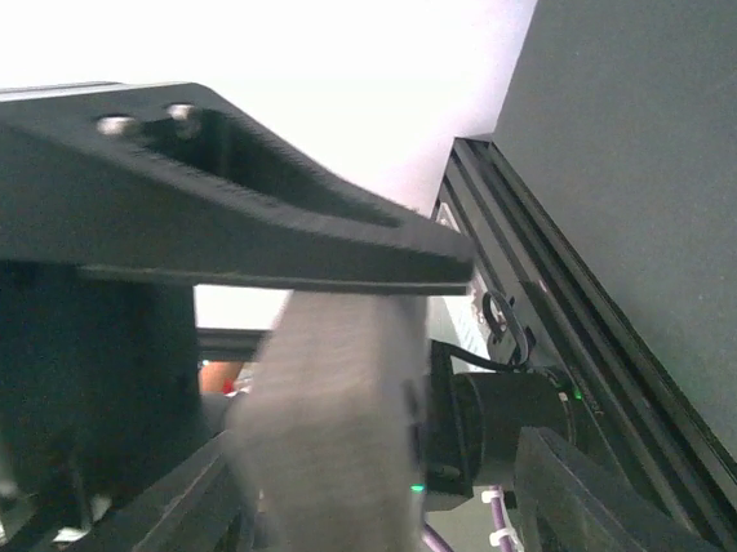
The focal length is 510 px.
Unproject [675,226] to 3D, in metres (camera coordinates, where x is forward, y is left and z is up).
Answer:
(0.229, -0.141, 0.023)

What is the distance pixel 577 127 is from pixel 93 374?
0.991ft

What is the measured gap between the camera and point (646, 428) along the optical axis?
23.7 centimetres

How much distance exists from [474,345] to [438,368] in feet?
0.536

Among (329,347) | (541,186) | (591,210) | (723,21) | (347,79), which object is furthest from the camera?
(347,79)

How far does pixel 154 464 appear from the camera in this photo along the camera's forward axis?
110 mm

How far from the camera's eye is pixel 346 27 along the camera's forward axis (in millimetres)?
439

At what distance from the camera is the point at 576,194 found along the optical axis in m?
0.306

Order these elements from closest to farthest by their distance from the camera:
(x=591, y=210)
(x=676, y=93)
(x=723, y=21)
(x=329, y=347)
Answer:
1. (x=329, y=347)
2. (x=723, y=21)
3. (x=676, y=93)
4. (x=591, y=210)

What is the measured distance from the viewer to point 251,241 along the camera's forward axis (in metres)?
0.077

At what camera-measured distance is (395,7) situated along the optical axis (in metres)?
0.432

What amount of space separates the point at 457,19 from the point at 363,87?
101mm

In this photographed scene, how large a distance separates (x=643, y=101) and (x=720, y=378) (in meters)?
0.141

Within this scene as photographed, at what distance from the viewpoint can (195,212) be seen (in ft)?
0.246

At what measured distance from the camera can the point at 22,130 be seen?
0.232 feet

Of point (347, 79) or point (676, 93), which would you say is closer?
point (676, 93)

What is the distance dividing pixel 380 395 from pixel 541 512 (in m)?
0.041

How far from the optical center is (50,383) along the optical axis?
0.087 metres

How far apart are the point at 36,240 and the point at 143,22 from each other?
0.429 m

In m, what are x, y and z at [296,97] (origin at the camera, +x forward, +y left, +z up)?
(0.474, 0.068, 0.168)

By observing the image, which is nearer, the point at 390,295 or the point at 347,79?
the point at 390,295

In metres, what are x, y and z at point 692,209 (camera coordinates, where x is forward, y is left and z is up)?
(0.220, -0.143, 0.029)
